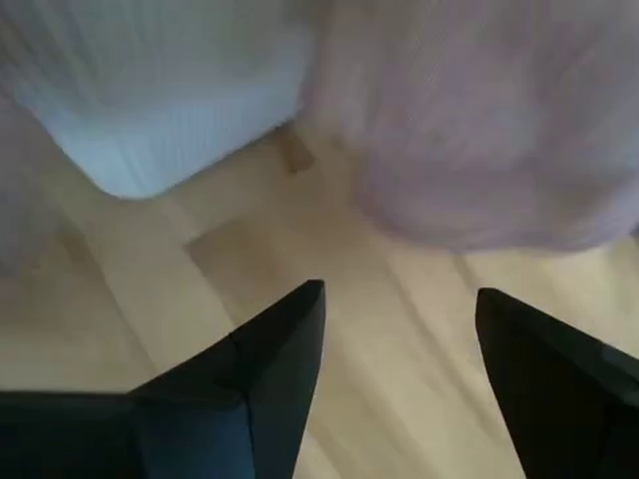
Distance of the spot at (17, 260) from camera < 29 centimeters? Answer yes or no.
yes
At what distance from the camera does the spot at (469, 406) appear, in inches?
The depth is 9.3 inches.
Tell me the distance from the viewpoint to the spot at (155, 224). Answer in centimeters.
Around 22.1 centimeters.
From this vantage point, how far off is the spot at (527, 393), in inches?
Around 3.0 inches.
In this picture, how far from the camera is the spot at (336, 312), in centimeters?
Close to 23.1 centimeters.
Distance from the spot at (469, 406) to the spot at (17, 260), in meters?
0.236 meters or so.
